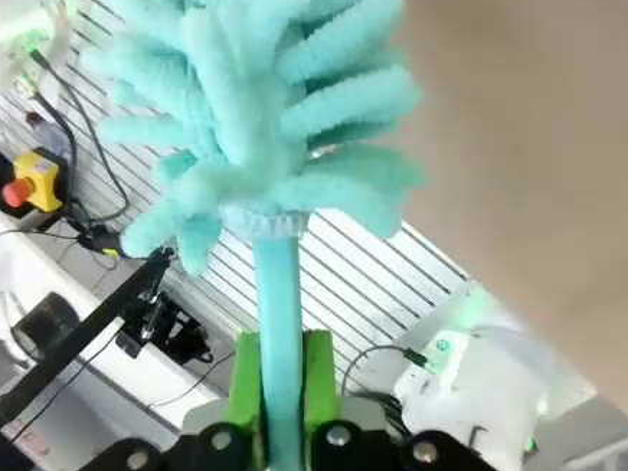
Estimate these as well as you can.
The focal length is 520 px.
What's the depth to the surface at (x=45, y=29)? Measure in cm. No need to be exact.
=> Its depth is about 59 centimeters.
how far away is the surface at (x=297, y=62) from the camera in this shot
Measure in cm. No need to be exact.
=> That's 10 centimeters.
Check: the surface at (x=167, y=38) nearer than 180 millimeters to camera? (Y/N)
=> Y.
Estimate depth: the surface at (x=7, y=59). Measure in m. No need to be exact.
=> Maybe 0.58 meters.
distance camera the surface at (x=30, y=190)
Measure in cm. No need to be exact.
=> Depth: 74 centimeters.
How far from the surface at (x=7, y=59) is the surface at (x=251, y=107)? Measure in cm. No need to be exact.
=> That's roughly 66 centimeters.
